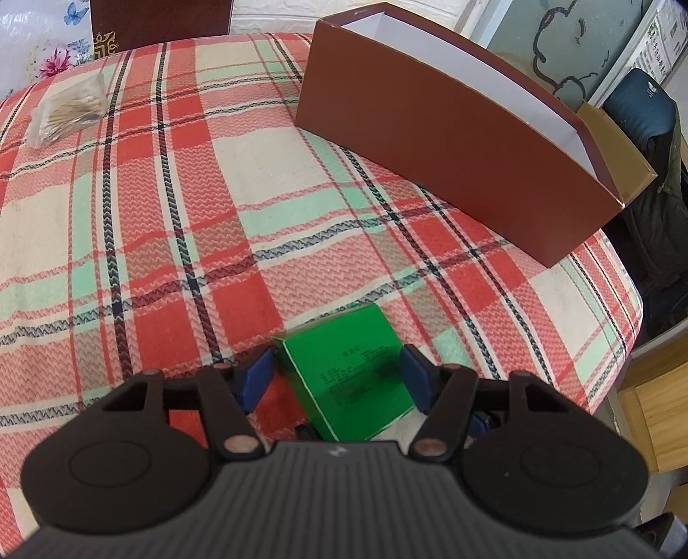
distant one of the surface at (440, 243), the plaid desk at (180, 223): the surface at (440, 243)
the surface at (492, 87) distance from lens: 0.297 m
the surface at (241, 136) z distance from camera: 0.240 m
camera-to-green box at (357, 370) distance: 0.147 m
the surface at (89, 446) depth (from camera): 0.048 m
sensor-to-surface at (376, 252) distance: 0.211 m
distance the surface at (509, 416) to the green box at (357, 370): 0.090 m
